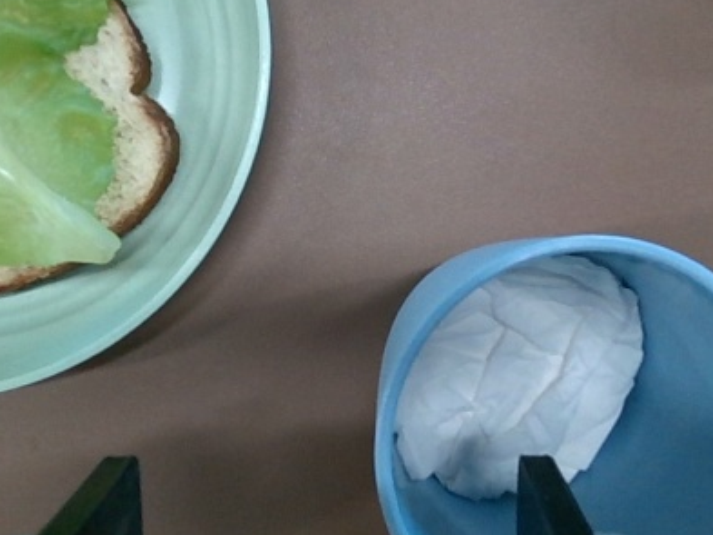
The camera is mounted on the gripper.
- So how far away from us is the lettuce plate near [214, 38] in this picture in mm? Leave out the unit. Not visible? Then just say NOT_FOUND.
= 210
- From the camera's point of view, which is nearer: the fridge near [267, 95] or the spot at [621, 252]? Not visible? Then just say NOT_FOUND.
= NOT_FOUND
